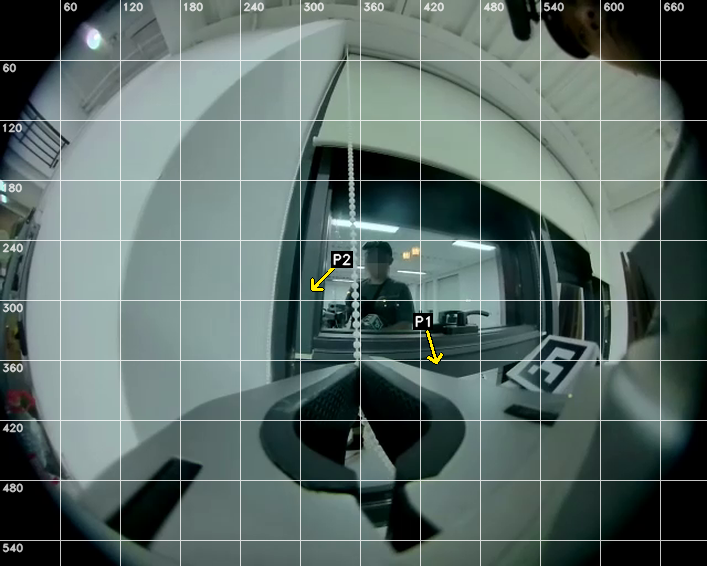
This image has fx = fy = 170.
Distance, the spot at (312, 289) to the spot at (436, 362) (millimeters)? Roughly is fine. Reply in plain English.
~318 millimetres

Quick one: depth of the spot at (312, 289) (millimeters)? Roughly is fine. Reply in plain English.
About 316 millimetres.

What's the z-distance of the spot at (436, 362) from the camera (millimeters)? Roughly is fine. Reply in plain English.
Depth: 332 millimetres.

